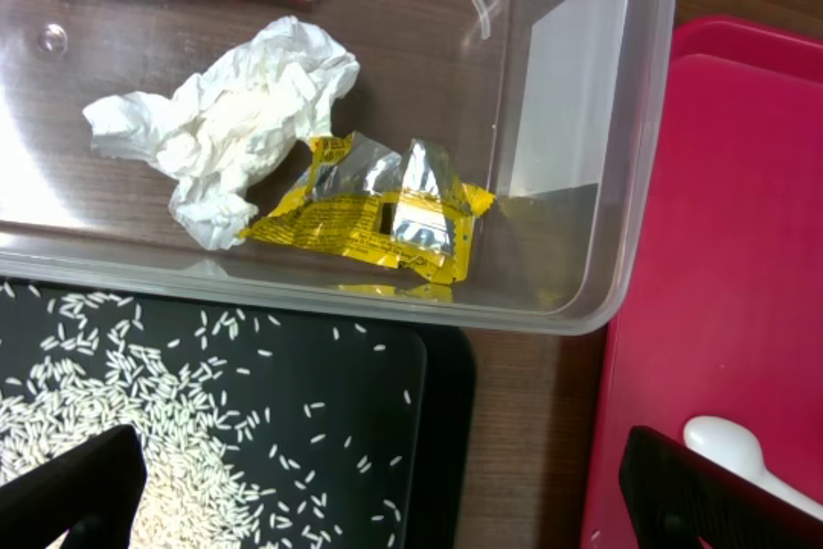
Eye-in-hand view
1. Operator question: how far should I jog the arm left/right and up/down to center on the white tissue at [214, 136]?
left by 6.7 cm, then up by 3.6 cm
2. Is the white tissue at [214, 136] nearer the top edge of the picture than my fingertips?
yes
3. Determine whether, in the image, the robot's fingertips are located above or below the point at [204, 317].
below
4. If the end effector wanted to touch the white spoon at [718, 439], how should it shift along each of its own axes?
right by 18.3 cm, then down by 12.7 cm, then forward by 13.2 cm
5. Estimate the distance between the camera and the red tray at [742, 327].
27.9 cm
